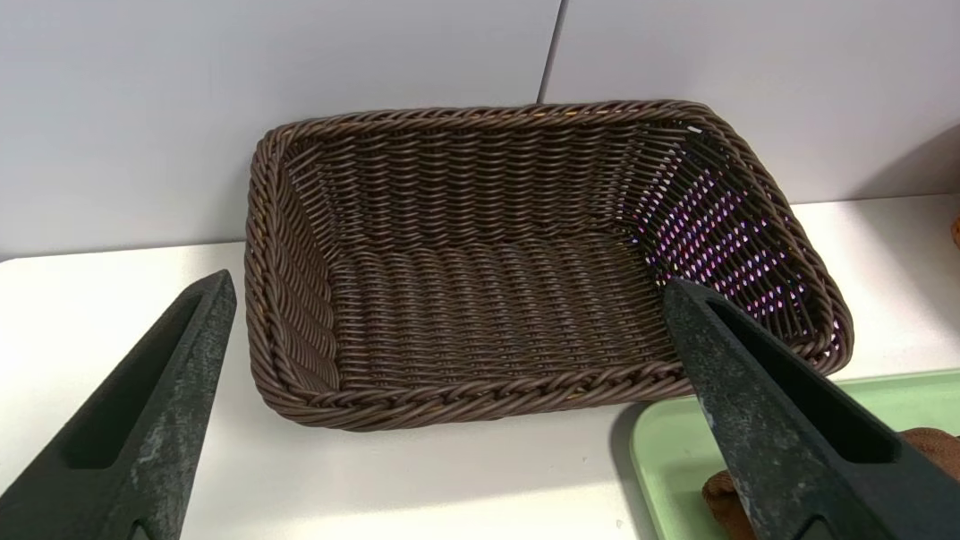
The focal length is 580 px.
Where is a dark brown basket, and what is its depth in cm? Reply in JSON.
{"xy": [472, 236], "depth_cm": 41.7}
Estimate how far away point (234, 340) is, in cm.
38.4
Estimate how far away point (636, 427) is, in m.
0.343
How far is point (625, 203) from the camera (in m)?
0.413
